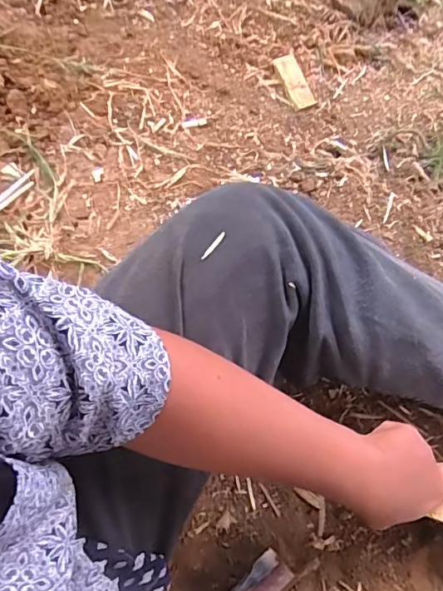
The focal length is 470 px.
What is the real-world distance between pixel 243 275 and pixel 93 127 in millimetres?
360

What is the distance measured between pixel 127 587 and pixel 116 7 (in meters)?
0.77

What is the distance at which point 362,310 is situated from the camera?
40.7cm

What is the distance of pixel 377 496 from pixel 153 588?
0.20 metres

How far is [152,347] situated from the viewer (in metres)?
0.30

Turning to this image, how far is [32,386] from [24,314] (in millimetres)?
37

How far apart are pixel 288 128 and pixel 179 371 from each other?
534mm

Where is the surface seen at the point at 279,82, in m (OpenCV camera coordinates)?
(0.095, -0.343, 0.753)

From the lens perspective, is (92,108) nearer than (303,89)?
Yes

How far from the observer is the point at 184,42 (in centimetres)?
74.4

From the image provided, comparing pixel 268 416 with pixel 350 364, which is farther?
pixel 350 364

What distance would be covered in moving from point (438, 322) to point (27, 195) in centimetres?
47.4

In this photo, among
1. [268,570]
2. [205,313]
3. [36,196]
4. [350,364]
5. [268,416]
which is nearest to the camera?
[268,416]

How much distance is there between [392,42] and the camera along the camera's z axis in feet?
2.80

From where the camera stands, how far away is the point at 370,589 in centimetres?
49.1

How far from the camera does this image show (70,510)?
12.20 inches

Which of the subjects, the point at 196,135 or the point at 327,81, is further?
the point at 327,81

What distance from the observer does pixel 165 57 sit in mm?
719

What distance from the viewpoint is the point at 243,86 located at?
740 mm

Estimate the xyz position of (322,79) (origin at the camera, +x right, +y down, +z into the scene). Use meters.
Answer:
(0.170, -0.361, 0.776)

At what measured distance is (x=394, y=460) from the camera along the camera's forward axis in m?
0.40

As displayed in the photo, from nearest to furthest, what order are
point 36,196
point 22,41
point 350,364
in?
point 350,364 → point 36,196 → point 22,41

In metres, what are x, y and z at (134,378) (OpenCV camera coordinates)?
(-0.053, 0.051, 0.290)
